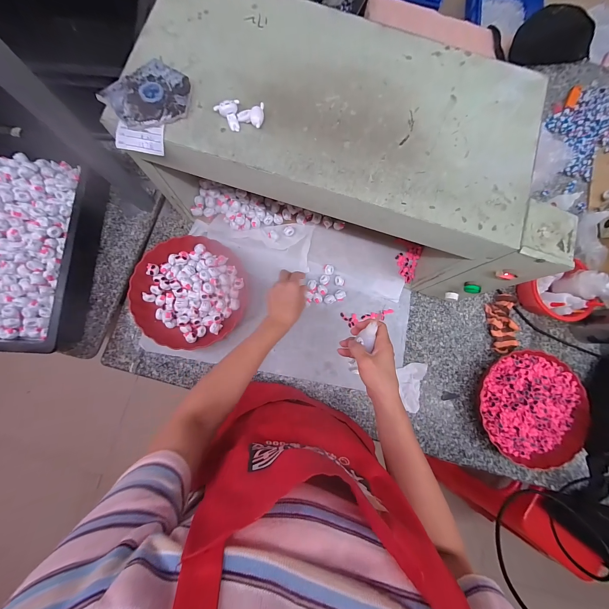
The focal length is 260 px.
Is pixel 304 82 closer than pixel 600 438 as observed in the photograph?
Yes

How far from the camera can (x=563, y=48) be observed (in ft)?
2.437

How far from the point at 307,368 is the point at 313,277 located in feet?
0.709

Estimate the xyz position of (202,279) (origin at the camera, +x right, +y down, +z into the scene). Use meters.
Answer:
(-0.227, -0.055, 0.568)

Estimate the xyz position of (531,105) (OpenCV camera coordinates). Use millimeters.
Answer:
(338, -297, 382)

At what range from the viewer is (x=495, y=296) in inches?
25.30

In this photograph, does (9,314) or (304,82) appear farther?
(9,314)

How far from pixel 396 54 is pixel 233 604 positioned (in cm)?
61.6

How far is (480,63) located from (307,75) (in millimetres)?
269

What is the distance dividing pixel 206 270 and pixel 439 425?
64.0cm

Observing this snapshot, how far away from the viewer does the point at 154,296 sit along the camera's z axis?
0.574m

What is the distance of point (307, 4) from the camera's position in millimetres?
383

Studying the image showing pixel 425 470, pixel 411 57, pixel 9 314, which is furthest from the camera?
pixel 9 314

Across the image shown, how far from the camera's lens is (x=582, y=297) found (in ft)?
1.886

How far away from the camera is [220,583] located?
145 mm

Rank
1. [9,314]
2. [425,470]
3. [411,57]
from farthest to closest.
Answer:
[9,314] > [411,57] > [425,470]

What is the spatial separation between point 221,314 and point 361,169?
402 millimetres

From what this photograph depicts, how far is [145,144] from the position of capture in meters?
0.341

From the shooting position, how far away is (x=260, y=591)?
0.148 meters

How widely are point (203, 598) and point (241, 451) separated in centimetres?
16.5

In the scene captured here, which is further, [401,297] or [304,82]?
[401,297]

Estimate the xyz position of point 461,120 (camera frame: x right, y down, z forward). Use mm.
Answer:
(228, -266, 371)

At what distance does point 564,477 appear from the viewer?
23.20 inches
